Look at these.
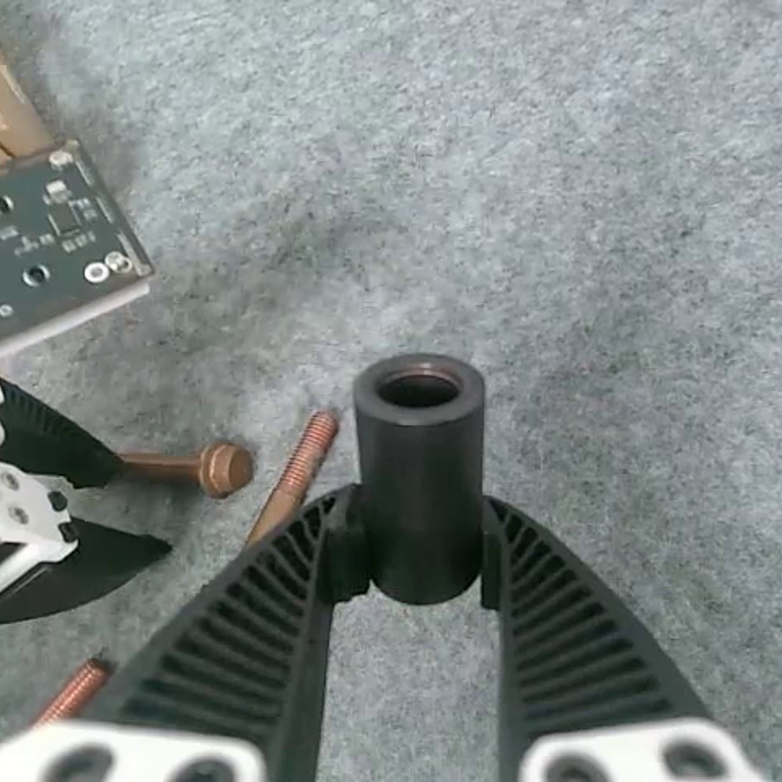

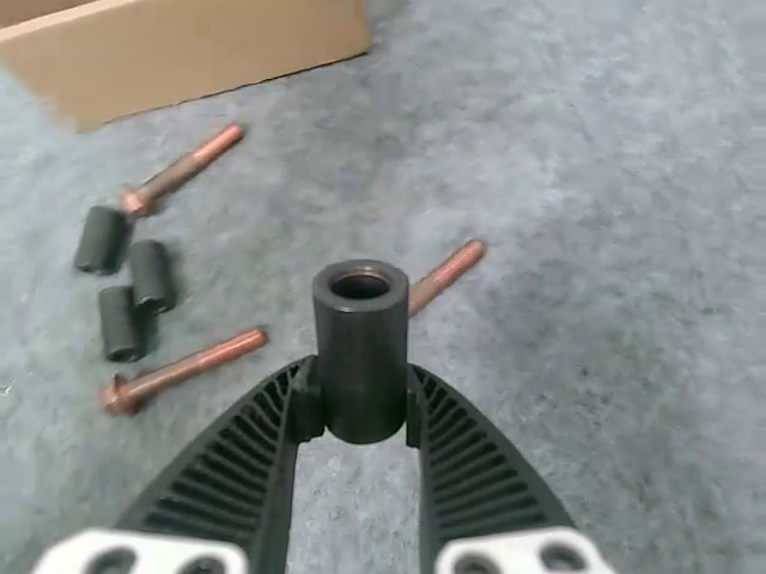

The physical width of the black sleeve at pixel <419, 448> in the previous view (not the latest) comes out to 20 mm.
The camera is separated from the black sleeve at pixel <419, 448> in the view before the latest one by 108 mm.
